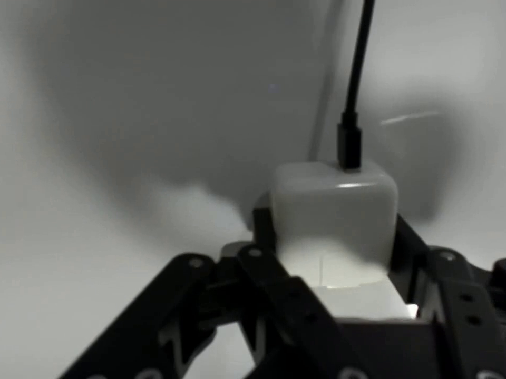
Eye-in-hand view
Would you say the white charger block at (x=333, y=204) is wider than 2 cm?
yes
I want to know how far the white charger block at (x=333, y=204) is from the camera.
From the viewpoint of this photo, the white charger block at (x=333, y=204) is 5.6 in away.
